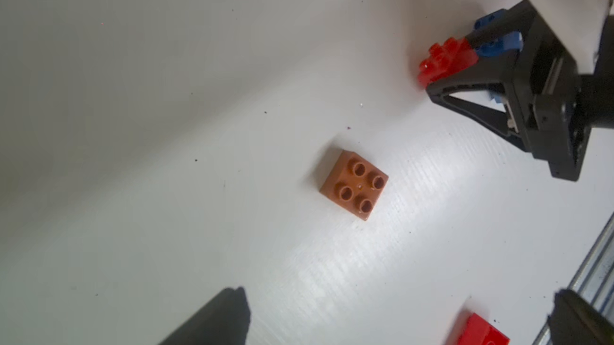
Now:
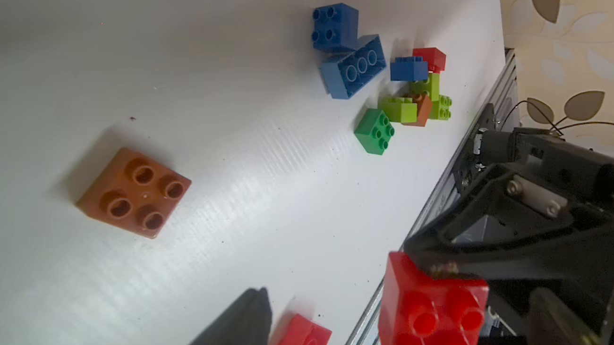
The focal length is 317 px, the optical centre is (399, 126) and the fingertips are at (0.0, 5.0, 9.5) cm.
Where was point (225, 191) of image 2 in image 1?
[410, 188]
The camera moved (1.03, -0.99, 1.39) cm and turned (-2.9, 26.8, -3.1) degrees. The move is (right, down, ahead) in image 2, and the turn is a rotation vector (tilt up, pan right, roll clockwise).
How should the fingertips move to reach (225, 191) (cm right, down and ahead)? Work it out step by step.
Same point in image 1: (410, 188)
Lens distortion: small
Without the rotation = (410, 188) rotated by (2.9, -26.8, 3.1) degrees = (250, 173)
Disparity in x = 250 - 225 = 25 px
Pixels from centre = 250 - 399 = -149 px
Depth = (focal length * move right - pixels from centre * move ahead) / disparity = (317 * 1.03 - (-149) * 1.39) / 25 = (326.51 - (-207.11)) / 25 = 533.62 / 25 = 21.3 cm
Right of the camera ≈ -11.7 cm
Down from the camera ≈ 4.1 cm
Offset = (right, down, depth) - fingertips = (-11.7, 4.1, 21.3) - (0.0, 5.0, 9.5) = (-11.7, -0.9, 11.8) cm
Is that point where the fingertips would close? no
